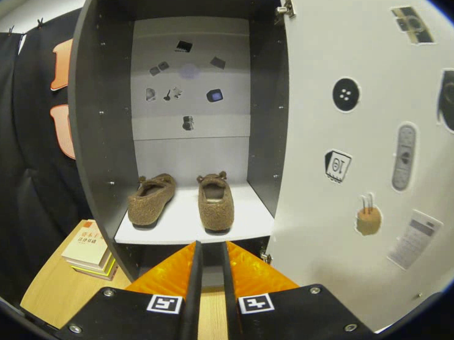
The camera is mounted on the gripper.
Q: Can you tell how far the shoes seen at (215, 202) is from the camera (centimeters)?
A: 39.7
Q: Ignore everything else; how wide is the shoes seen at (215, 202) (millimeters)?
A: 74
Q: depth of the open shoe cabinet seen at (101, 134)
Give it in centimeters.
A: 37.3
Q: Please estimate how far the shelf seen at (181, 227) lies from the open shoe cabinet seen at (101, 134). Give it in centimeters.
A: 29.0
